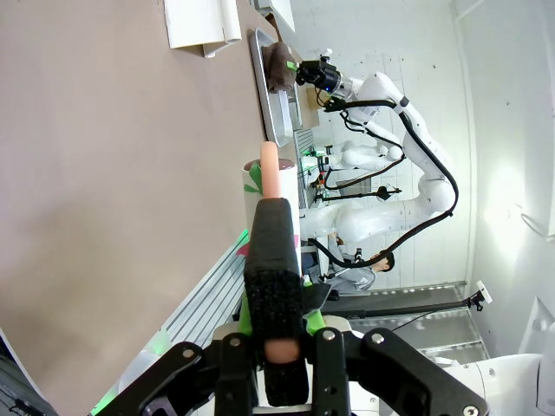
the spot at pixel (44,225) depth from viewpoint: 20.7 centimeters
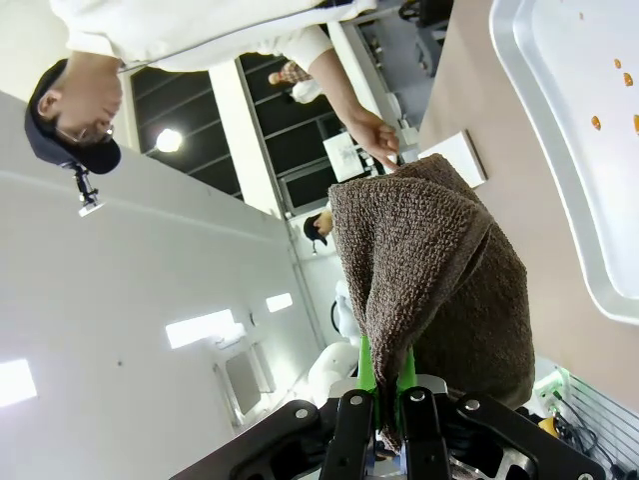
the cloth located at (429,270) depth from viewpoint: 11.5 centimeters
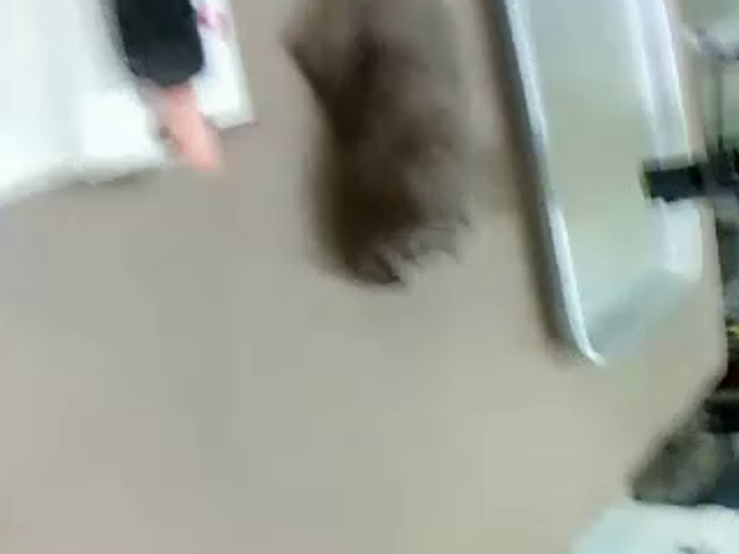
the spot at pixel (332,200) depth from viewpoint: 45.3 centimeters
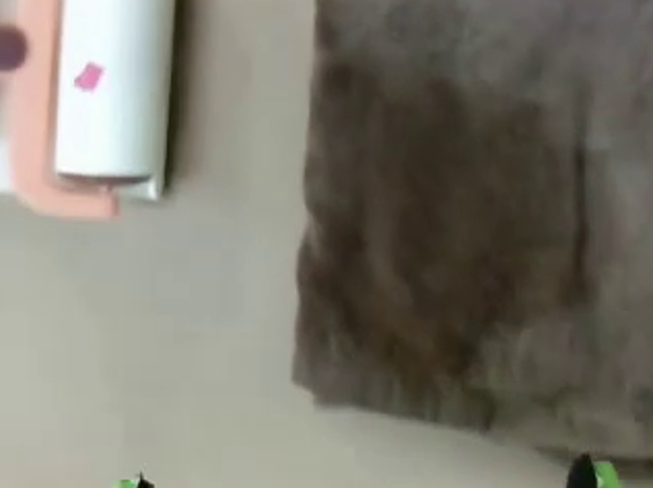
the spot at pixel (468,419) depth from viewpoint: 25.0 centimeters
